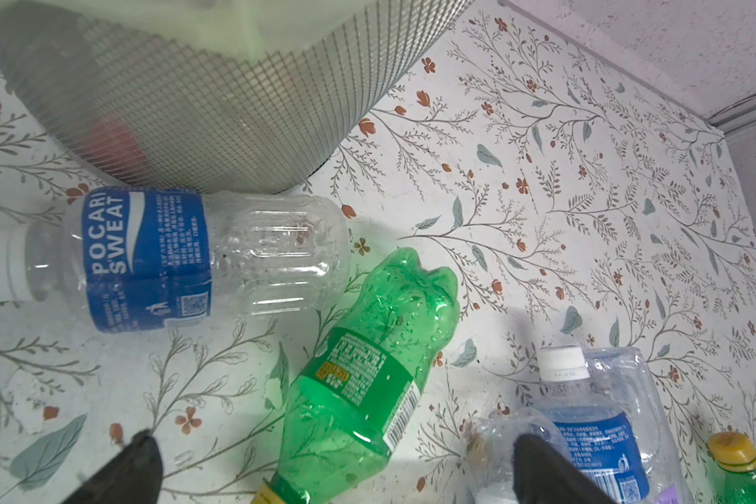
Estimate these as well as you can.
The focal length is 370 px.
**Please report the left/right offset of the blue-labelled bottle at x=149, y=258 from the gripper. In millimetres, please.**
Maybe 80 mm to the left.

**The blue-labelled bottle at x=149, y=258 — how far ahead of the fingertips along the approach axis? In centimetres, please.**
About 7.0 cm, forward only.

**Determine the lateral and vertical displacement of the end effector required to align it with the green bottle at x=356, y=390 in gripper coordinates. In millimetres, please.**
Shift 4 mm to the right and 50 mm down.

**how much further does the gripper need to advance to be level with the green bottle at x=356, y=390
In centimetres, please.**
Around 6.6 cm to go.

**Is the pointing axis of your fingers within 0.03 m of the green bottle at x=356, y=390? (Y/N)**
N

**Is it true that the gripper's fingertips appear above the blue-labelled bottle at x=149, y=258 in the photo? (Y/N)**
N.

